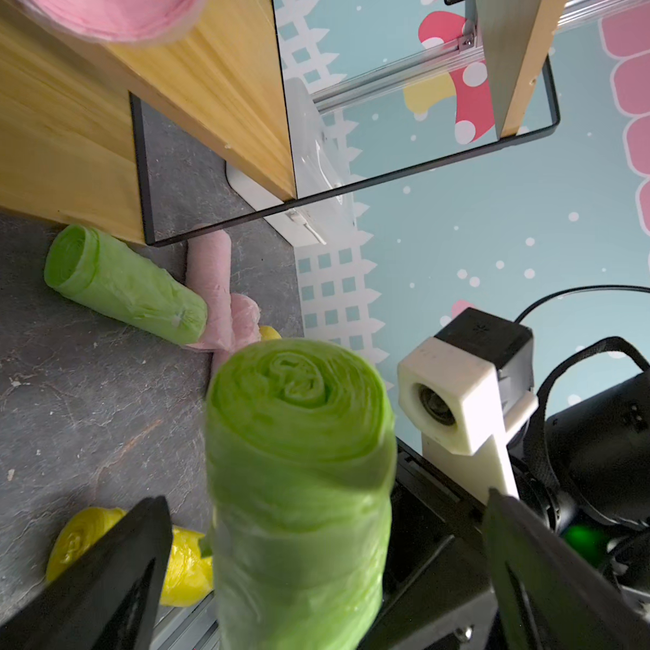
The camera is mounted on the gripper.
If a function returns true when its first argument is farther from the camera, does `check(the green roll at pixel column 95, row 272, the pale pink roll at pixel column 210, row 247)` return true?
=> no
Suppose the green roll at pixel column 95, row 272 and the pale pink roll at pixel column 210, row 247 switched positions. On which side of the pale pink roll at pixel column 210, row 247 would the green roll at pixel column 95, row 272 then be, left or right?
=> right
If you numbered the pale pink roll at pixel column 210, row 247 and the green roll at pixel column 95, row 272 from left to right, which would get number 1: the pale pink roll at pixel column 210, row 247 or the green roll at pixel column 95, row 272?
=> the green roll
